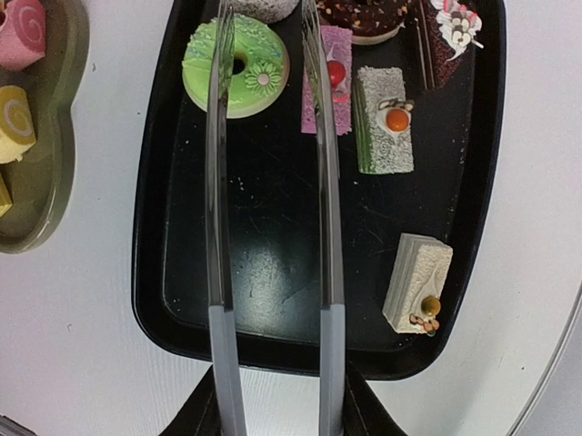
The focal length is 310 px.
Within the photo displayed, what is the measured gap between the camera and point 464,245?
0.668 ft

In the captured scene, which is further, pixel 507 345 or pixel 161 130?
pixel 507 345

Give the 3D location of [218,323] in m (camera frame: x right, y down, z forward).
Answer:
(-0.017, 0.027, 0.076)

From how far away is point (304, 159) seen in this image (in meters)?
0.21

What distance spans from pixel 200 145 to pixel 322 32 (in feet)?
0.36

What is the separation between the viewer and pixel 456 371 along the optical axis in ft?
0.80

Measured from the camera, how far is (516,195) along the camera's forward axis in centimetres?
21.5

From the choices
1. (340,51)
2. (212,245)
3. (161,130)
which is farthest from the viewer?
(161,130)

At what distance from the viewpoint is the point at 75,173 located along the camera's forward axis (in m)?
0.21

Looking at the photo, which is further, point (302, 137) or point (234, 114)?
point (302, 137)

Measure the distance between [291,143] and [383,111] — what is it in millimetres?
67

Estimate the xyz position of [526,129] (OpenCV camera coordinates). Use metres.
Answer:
(0.208, -0.077, 0.206)

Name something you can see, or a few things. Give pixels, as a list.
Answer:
- green doughnut (238, 66)

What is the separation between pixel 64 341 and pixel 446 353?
0.36 meters

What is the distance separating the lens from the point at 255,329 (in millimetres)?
231

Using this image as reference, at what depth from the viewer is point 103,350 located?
9.28 inches

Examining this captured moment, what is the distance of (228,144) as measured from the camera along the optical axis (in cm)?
20.6

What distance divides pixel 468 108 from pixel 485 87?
0.86 inches
